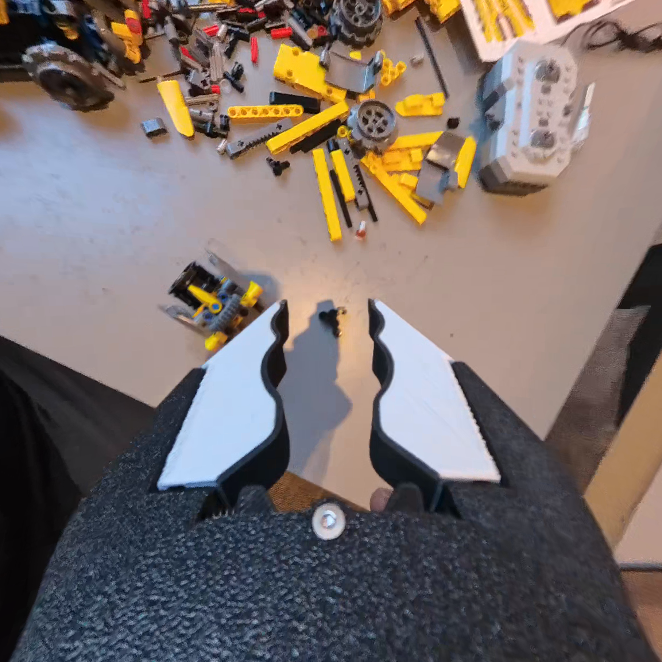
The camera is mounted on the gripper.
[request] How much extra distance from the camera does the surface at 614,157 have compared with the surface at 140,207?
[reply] 5.1 cm.
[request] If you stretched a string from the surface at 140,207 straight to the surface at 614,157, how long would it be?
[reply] 41.5 cm.
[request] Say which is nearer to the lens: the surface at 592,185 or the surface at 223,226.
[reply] The surface at 223,226.
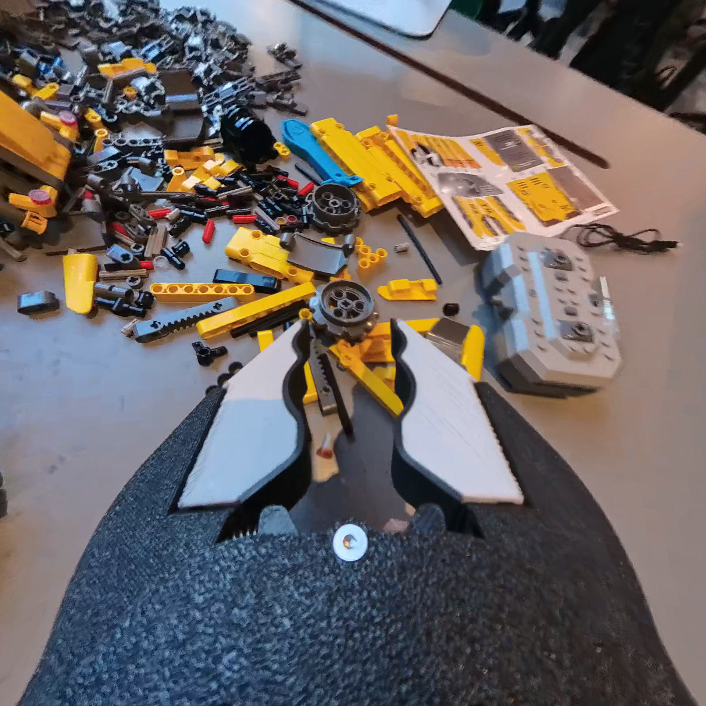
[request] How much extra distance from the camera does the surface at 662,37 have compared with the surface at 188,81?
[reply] 97.9 cm.
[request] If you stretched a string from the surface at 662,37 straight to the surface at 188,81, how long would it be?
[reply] 199.3 cm.
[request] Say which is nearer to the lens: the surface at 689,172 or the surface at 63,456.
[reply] The surface at 63,456.
